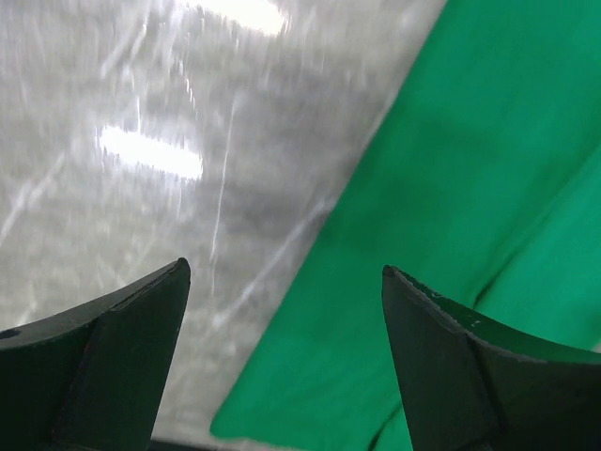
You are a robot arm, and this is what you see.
Q: how far till the fingertips are even with the green cloth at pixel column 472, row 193
A: 7.5 centimetres.
Q: How far to the left or right of where the gripper is pointing is the green cloth?
A: 10.9 centimetres to the right.
